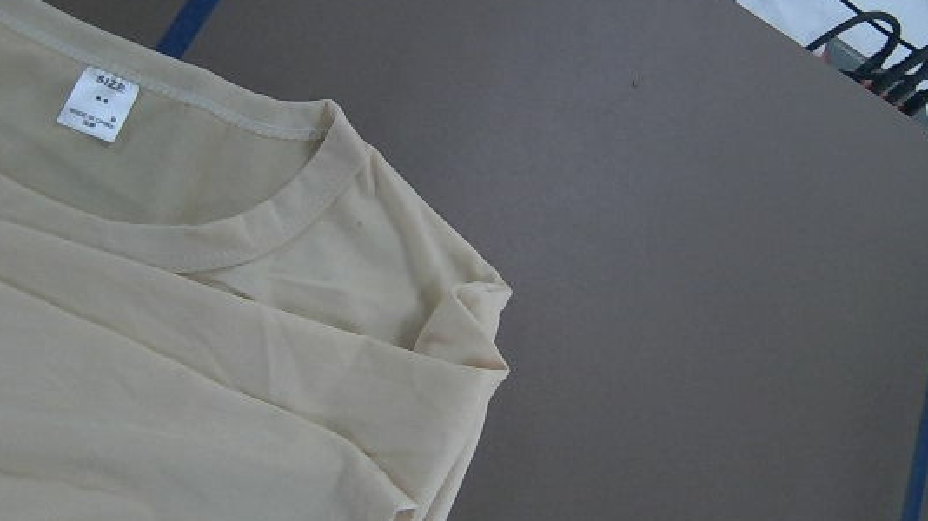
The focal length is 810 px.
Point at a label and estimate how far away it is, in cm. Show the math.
Location: (101, 98)
Opposite edges: (84, 133), (112, 75)
Size in pixels = sqrt((112 - 84)^2 + (133 - 75)^2) = 64 px
True size ≈ 2.5 cm
Depth = focal length * true size / size in pixels = 810 * 2.5 / 64 = 31.6 cm
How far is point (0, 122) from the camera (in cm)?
29.1
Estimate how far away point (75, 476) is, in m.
0.271
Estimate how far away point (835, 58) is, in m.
0.592
